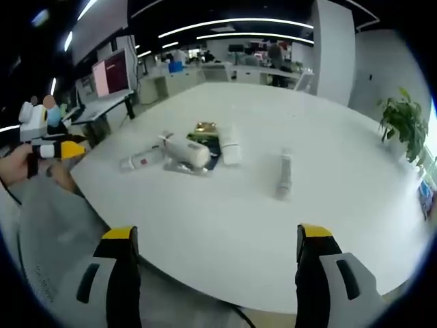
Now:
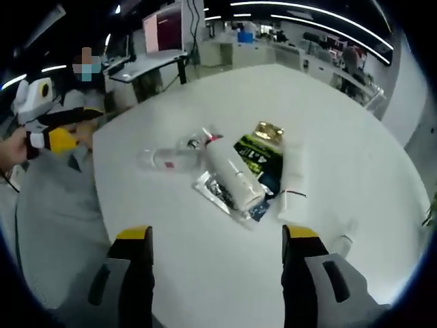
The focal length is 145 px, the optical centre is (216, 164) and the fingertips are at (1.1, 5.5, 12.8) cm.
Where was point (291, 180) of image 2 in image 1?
[225, 141]
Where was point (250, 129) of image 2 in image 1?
[192, 129]
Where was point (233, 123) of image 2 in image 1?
[179, 128]
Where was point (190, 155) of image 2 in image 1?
[156, 151]
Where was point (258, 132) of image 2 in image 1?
[198, 129]
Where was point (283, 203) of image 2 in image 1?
[223, 153]
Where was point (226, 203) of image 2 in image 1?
[188, 169]
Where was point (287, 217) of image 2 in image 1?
[229, 160]
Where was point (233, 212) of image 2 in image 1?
[195, 171]
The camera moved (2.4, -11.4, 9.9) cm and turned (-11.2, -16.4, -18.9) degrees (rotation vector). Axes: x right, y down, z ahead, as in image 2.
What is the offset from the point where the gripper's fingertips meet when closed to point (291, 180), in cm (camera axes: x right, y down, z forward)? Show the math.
In image 1: (225, 141)
Lens distortion: small
With the camera's turn undone = (225, 141) rotated by (11.2, 16.4, 18.9) degrees = (283, 120)
Parallax in y = 120 − 180 = -60 px
Pixels from centre = 120 − 164 = -44 px
Depth = (focal length × move down − pixels from centre × move ahead) ÷ parallax = (145 × (-11.4) − (-44) × 9.9) ÷ (-60) = (-1653 − (-435.6)) ÷ (-60) = -1217.4 ÷ (-60) = 20.3 cm
Right of the camera ≈ 11.6 cm
Down from the camera ≈ 2.5 cm
From the fingertips = (right, down, depth) − fingertips = (11.6, 2.5, 20.3) − (1.1, 5.5, 12.8) = (10.5, -3.0, 7.5) cm
Would the fingertips close on that exact spot? no
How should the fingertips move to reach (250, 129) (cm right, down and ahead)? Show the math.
In image 1: (192, 129)
Lens distortion: small
With the camera's turn undone = (192, 129) rotated by (11.2, 16.4, 18.9) degrees = (252, 98)
Parallax in y = 98 − 129 = -31 px
Pixels from centre = 98 − 164 = -66 px
Depth = (focal length × move down − pixels from centre × move ahead) ÷ parallax = (145 × (-11.4) − (-66) × 9.9) ÷ (-31) = (-1653 − (-653.4)) ÷ (-31) = -999.6 ÷ (-31) = 32.2 cm
Right of the camera ≈ 7.8 cm
Down from the camera ≈ -8.1 cm
From the fingertips = (right, down, depth) − fingertips = (7.8, -8.1, 32.2) − (1.1, 5.5, 12.8) = (6.7, -13.6, 19.4) cm
Would the fingertips close on that exact spot? no
